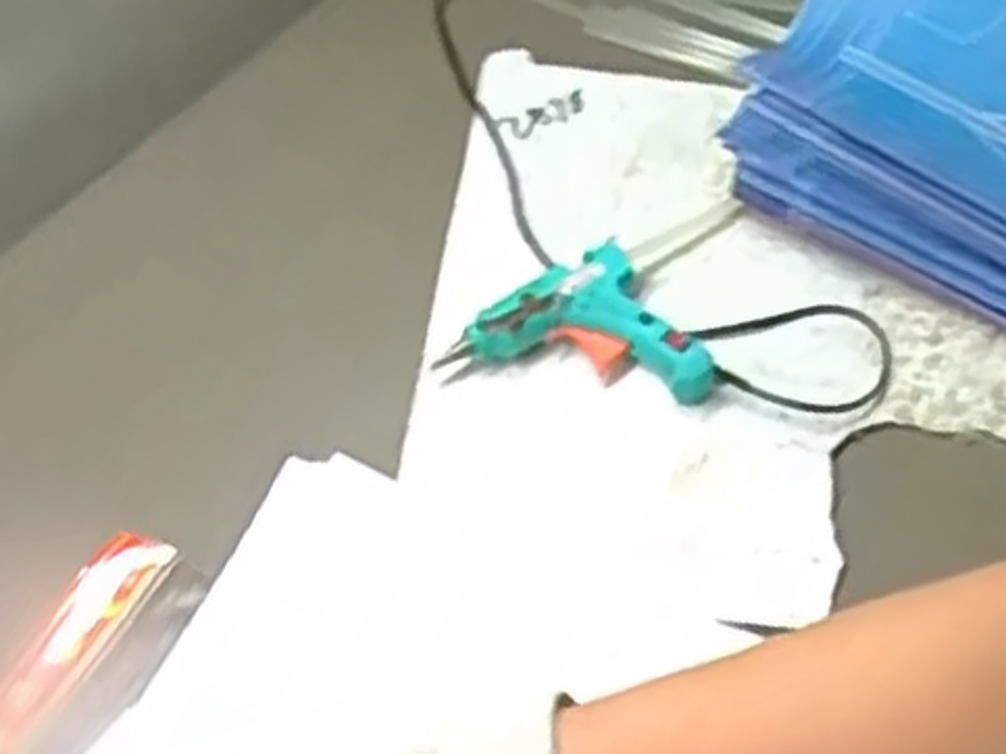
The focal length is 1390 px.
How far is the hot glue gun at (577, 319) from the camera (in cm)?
73.3
